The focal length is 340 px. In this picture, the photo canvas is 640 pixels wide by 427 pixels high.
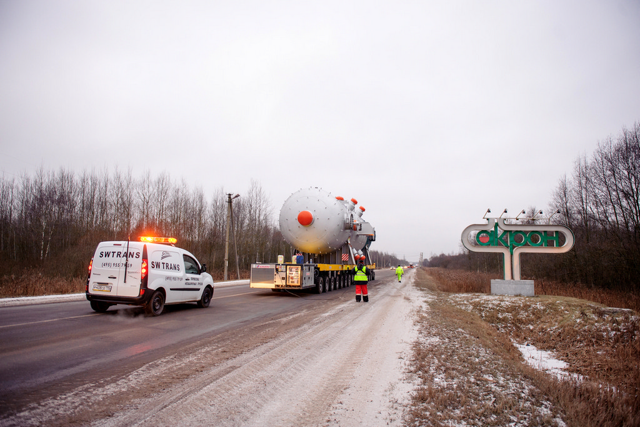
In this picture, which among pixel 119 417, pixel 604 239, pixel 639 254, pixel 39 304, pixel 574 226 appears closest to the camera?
pixel 119 417

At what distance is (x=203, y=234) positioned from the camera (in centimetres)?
4078

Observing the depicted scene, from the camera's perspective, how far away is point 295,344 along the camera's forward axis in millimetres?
6375

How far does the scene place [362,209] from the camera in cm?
2138

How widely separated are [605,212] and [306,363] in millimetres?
26099

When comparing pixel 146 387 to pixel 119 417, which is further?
pixel 146 387

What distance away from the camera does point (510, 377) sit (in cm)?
471

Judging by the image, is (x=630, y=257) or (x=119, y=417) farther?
(x=630, y=257)

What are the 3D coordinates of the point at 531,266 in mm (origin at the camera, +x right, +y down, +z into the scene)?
(18760, 4711, 30516)

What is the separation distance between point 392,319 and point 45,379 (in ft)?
24.0

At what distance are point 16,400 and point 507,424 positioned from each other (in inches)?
198

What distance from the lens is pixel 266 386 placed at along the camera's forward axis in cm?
422

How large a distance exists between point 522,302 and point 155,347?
466 inches

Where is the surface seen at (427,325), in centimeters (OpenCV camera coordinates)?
(260, 270, 830)

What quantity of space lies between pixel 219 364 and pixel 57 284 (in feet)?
48.4

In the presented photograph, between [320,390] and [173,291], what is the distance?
6.90 metres

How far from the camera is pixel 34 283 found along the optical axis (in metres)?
14.5

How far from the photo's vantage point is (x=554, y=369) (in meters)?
6.38

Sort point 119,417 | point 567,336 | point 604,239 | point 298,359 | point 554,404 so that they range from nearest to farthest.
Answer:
point 119,417
point 554,404
point 298,359
point 567,336
point 604,239

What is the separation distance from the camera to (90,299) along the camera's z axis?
351 inches

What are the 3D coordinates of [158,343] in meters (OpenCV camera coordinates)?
(-2.92, 2.35, 6.21)

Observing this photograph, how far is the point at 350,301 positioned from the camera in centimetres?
1394

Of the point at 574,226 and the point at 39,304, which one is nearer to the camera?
the point at 39,304
